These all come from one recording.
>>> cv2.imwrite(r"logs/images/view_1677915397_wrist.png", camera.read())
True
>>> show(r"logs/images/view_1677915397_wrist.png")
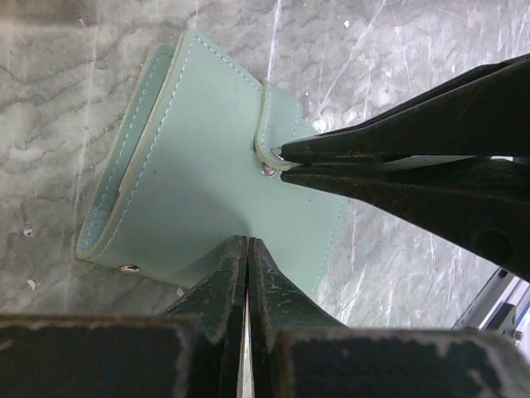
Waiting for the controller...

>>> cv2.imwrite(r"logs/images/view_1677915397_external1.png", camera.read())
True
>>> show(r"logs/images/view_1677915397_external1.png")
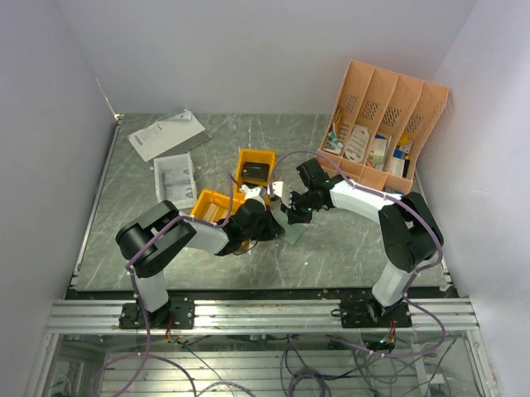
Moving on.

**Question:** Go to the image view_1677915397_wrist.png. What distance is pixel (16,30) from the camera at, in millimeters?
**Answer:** roughly 106 mm

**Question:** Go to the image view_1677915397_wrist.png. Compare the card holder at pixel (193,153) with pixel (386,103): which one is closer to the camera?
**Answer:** the card holder at pixel (193,153)

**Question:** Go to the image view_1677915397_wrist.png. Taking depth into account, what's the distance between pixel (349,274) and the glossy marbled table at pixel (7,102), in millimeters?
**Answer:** roughly 184 mm

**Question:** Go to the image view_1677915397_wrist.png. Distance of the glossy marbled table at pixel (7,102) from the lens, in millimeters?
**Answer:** roughly 106 mm

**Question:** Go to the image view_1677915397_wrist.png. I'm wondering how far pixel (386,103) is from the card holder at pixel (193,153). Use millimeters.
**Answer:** roughly 150 mm

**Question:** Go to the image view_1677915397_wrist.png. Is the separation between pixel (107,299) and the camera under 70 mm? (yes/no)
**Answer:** no

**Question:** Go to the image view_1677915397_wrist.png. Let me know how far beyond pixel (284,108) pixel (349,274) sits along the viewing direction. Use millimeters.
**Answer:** roughly 70 mm

